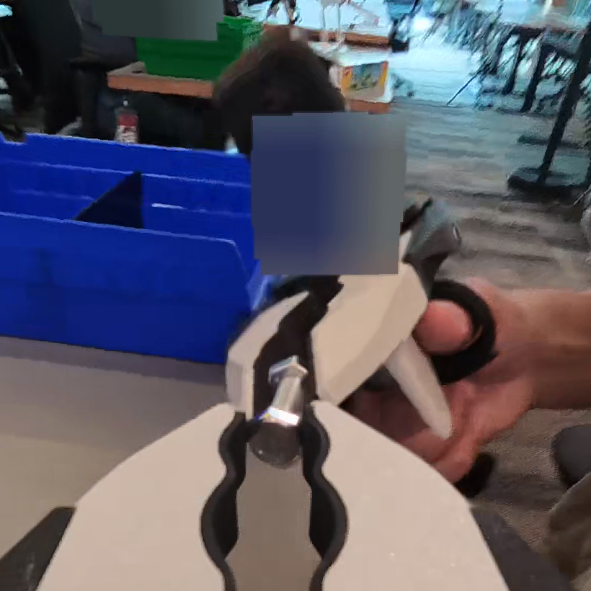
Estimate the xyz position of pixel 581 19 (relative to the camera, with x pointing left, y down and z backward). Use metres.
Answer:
(-2.018, -1.826, -4.865)

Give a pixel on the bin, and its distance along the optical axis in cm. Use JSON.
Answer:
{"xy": [52, 248], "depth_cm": 41.4}

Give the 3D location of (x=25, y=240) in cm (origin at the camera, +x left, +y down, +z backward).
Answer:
(18.3, -3.1, -41.3)

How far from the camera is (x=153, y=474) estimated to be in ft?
0.317

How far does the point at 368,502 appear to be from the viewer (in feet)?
0.297

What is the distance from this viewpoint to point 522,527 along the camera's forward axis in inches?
49.93

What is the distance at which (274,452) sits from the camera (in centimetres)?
13.2

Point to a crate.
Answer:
(187, 50)

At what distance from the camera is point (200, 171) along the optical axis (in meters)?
0.595

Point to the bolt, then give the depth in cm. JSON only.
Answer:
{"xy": [281, 420], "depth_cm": 13.2}

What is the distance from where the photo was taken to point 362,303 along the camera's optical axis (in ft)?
0.556

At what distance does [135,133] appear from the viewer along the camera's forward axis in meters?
2.015

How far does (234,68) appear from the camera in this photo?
0.840 feet
